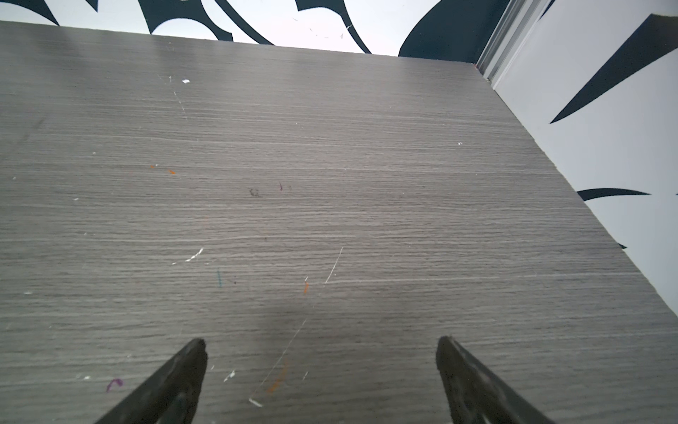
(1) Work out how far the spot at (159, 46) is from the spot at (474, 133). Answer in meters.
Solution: Straight line: 0.409 meters.
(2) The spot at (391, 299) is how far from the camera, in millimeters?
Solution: The spot at (391, 299) sits about 154 millimeters away.
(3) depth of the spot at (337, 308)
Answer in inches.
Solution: I'd estimate 5.8 inches.
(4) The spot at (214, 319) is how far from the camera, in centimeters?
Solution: Depth: 13.7 centimeters.
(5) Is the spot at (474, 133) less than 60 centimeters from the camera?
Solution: yep
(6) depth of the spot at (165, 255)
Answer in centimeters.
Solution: Roughly 15.5 centimeters.
